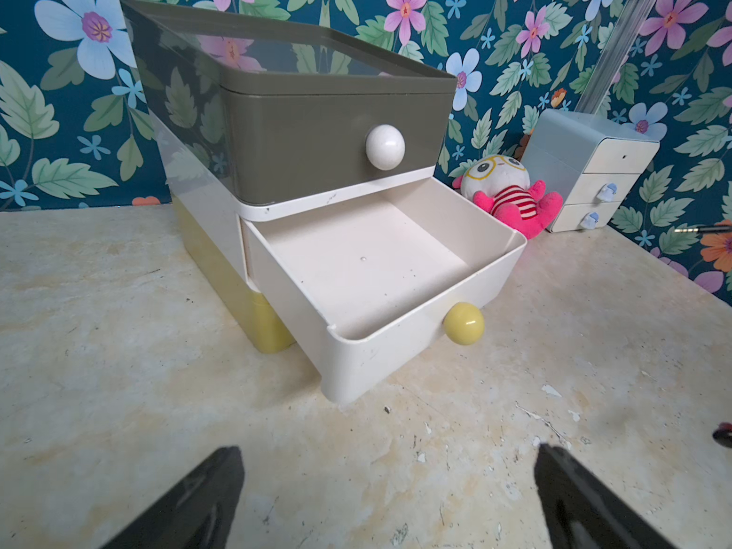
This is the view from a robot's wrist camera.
[request] how far ahead along the gripper direction is the round pale knob @ (464, 322)
(in cm)
[reply] approx. 12.4 centimeters
[request] Please state the horizontal and vertical adjustment that aligns the gripper's axis with the white knob @ (386, 147). (in cm)
[reply] 0.6 centimeters to the left, then 6.7 centimeters up
[request] how far ahead of the gripper tips is the white knob @ (386, 147) along its axis
(in cm)
[reply] approx. 18.1 centimeters
